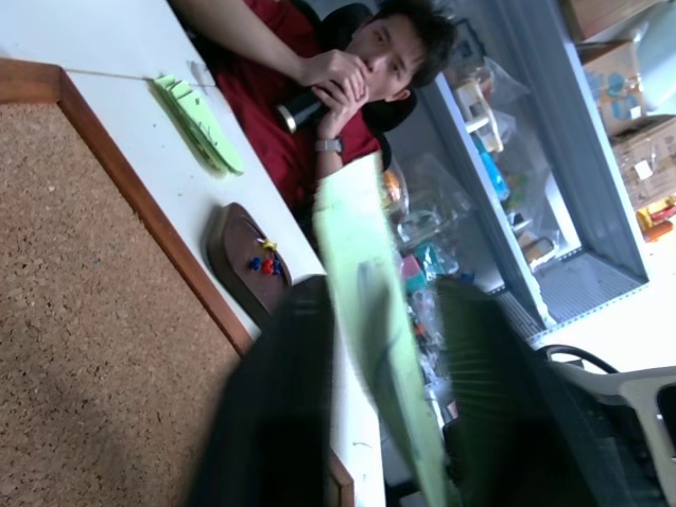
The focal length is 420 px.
**i need the depth for the tray @ (238, 269)**
Roughly 0.303 metres

**i need the depth for point (40, 349)**
Roughly 0.133 metres

**i need the depth for point (66, 350)**
Roughly 0.141 metres

**i need the depth for the person @ (349, 94)**
Roughly 0.804 metres

**i need the depth for point (360, 120)**
Roughly 0.905 metres

**i need the depth for point (40, 275)**
Roughly 0.145 metres

**Estimate how far the person @ (349, 94) lies from the tray @ (238, 269) in the physical scene.**
Roughly 0.601 metres

**Estimate the distance between the camera and point (566, 72).**
Roughly 1.022 metres

